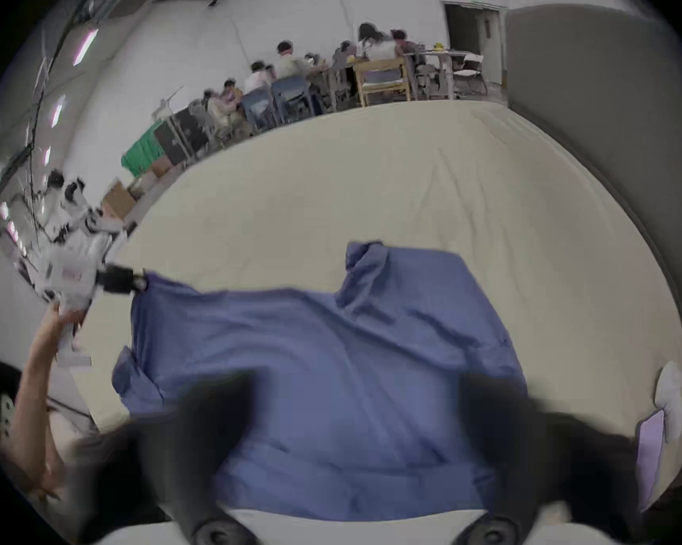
Which of these two is further from the camera: the surface at column 176, row 137, the surface at column 476, row 345? surface at column 176, row 137
Is the surface at column 230, row 153 at a shallower depth than the surface at column 298, row 118? Yes or no? Yes.
The surface at column 237, row 99 — depth, in cm? A rough figure will do. Leave out the unit. 295
